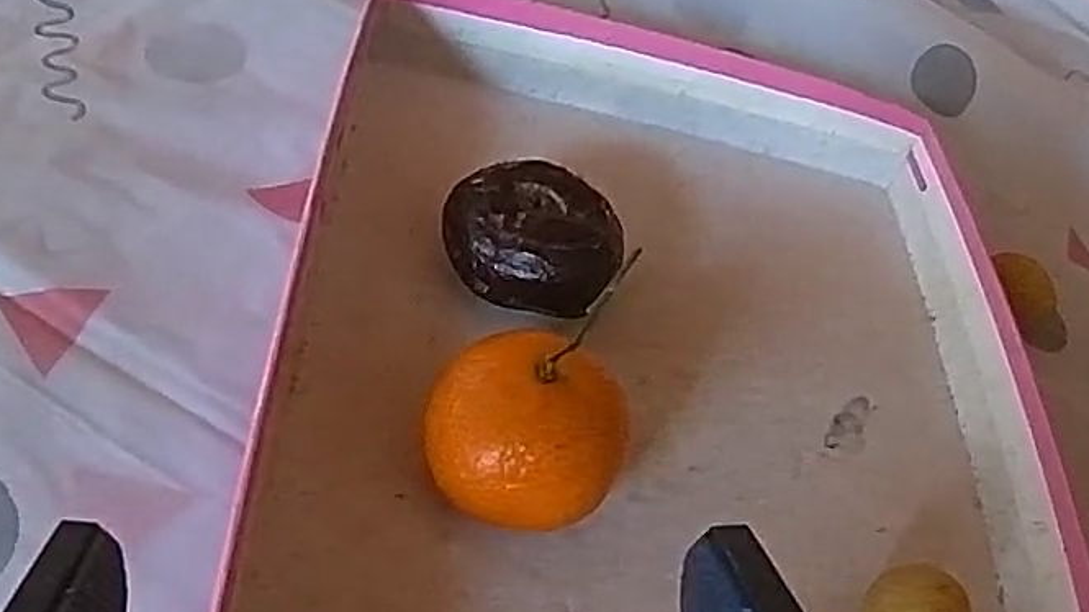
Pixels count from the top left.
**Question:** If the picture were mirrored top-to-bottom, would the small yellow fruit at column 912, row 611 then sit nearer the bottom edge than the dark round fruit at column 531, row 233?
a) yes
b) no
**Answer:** b)

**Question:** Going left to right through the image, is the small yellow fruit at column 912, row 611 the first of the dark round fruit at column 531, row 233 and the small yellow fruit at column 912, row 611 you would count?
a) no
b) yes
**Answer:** a)

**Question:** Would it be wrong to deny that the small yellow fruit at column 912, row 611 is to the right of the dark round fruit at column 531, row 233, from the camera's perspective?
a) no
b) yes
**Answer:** b)

